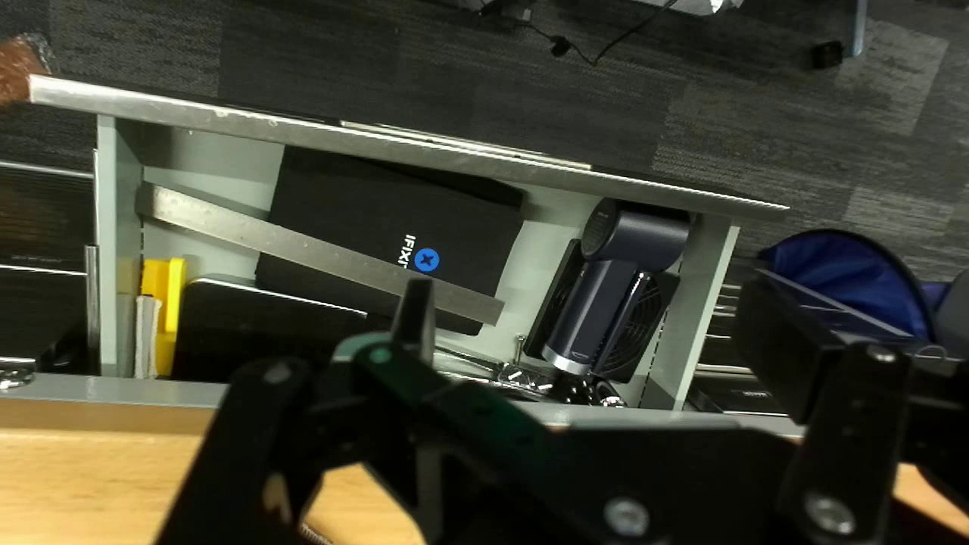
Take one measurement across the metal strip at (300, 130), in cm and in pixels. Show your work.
Actual size ≈ 59.7 cm
Edge pixels: (30, 86), (786, 210)
Apparent size = √((786 - 30)² + (210 - 86)²) = 766 px
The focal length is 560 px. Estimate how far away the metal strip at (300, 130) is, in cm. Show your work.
Depth = focal length · actual size / apparent size = 560 · 59.7 / 766 = 43.6 cm
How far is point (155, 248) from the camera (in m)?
0.465
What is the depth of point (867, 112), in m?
1.548
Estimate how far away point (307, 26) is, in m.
1.230
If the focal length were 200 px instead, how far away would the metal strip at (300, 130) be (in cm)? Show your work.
Depth = focal length · actual size / apparent size = 200 · 59.7 / 766 = 15.6 cm
